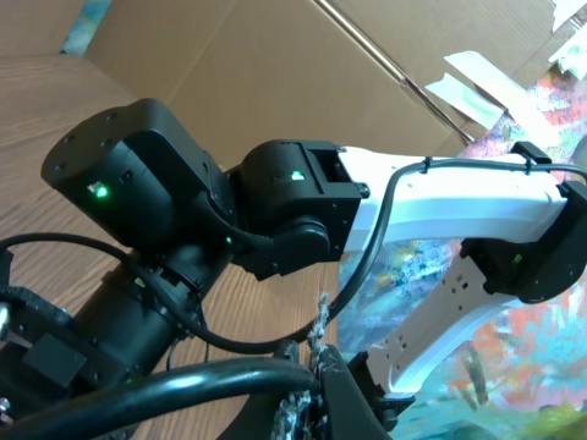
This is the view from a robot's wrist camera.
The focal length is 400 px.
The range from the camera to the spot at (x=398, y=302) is 111.5 centimeters.
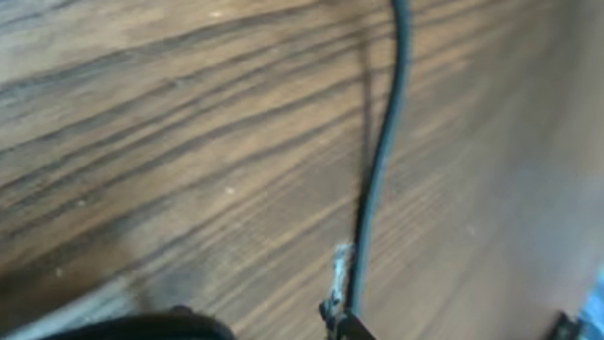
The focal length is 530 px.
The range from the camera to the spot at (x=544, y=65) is 26.4 centimeters.
